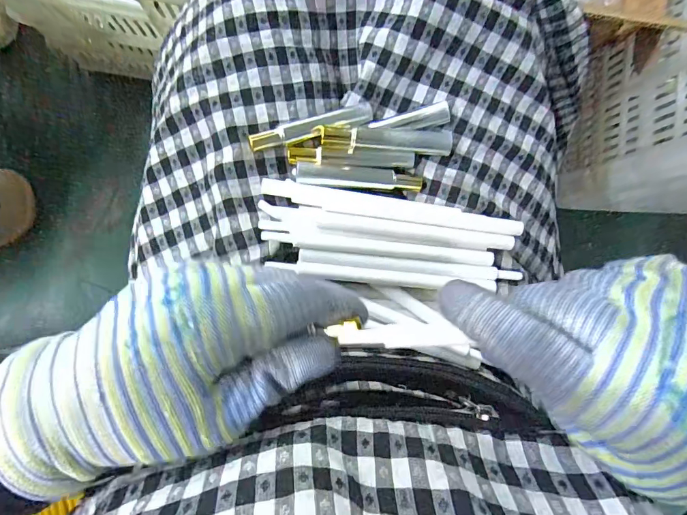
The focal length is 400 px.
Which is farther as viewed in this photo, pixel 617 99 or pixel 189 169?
pixel 617 99

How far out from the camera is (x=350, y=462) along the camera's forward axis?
0.553 ft

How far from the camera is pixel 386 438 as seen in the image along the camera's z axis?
0.588 ft

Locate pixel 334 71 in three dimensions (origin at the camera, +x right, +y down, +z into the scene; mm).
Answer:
(-6, -135, 295)

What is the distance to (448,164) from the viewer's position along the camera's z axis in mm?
289

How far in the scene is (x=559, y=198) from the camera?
668mm

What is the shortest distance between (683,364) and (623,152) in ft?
1.63

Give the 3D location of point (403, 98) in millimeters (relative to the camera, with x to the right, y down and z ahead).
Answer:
(43, -114, 293)

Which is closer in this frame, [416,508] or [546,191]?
[416,508]

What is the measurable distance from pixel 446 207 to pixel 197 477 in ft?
0.71

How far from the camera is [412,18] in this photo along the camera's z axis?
0.27 metres

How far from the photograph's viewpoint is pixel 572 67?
342 mm

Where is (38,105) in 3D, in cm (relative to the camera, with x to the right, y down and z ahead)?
(-45.5, -22.7, 60.4)

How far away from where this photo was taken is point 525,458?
0.602 ft

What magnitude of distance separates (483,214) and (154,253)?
23.6 cm

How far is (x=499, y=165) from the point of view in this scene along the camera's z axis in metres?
0.29

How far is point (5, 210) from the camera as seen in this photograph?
1.912 ft

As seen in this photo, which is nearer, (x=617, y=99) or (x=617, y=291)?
(x=617, y=291)

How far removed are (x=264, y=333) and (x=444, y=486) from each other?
9.5cm

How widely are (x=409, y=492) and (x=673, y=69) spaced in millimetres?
548

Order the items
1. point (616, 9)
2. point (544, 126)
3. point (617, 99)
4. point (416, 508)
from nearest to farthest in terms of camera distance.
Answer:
point (416, 508) → point (544, 126) → point (616, 9) → point (617, 99)

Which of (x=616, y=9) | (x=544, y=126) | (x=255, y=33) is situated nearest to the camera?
(x=255, y=33)

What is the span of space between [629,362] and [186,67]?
0.29 m
